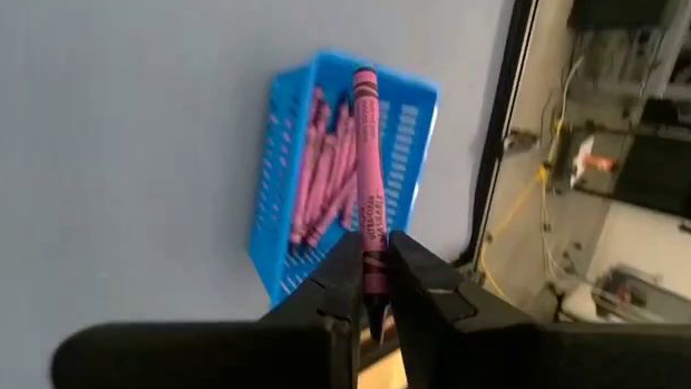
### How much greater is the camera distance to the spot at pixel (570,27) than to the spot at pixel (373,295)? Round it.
92 inches

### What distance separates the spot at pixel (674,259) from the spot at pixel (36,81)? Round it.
178 inches

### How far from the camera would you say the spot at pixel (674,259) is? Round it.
132 inches

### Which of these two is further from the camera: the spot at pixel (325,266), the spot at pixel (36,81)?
The spot at pixel (36,81)

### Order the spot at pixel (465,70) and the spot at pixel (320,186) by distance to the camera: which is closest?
The spot at pixel (320,186)

